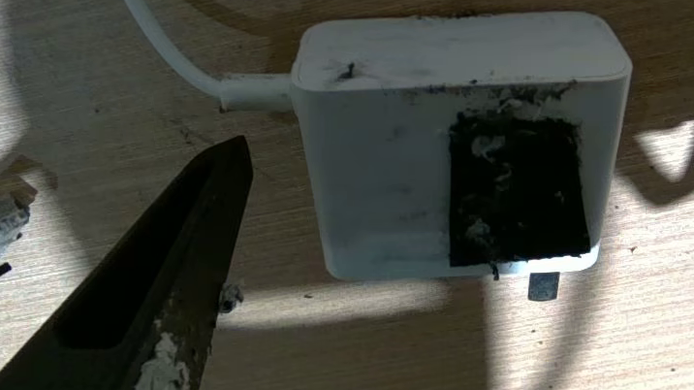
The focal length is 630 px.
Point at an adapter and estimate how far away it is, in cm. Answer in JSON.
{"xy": [459, 145], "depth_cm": 10.8}
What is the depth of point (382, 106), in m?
0.103
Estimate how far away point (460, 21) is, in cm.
12.4
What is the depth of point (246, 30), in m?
0.129
